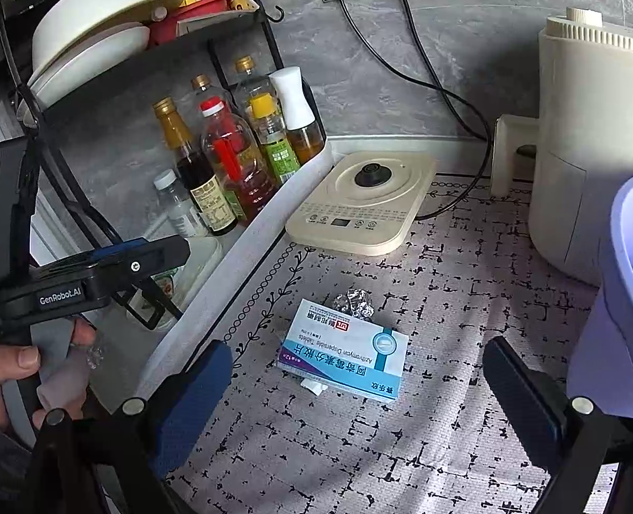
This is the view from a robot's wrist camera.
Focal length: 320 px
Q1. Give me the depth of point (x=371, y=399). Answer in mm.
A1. Approximately 263 mm

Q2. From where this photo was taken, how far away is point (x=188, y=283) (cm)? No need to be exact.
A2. Approximately 44 cm

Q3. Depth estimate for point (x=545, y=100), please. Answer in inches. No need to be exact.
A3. Approximately 8 in

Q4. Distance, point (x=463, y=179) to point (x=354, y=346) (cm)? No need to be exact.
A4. Approximately 33 cm

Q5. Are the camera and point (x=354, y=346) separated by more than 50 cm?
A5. No

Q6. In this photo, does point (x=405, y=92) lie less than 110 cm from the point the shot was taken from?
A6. Yes

